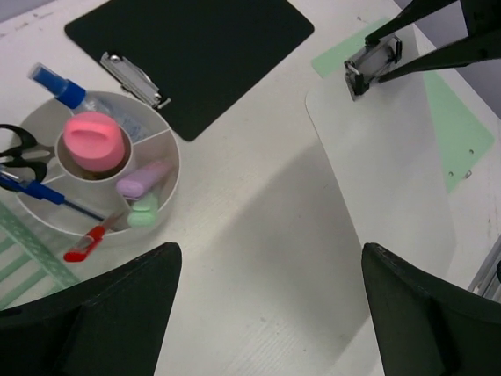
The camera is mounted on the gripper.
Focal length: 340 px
If a depth image from this camera shows near things brighter, would the metal clip at pixel 135,82 appear darker than the red pen at pixel 86,244?
yes

Should a gripper that must stay clear of the metal clip at pixel 135,82 avoid moving right from the blue pen at pixel 33,189, as seen by the camera?
yes

If we want the blue pen at pixel 33,189 and the metal clip at pixel 135,82 less likely to touch, which way should the metal clip at pixel 135,82 be nudged sideways in the picture, left or right?
right

Which of the metal clip at pixel 135,82 or the blue pen at pixel 33,189 survives longer if the picture is cropped upward from its bottom?
the metal clip

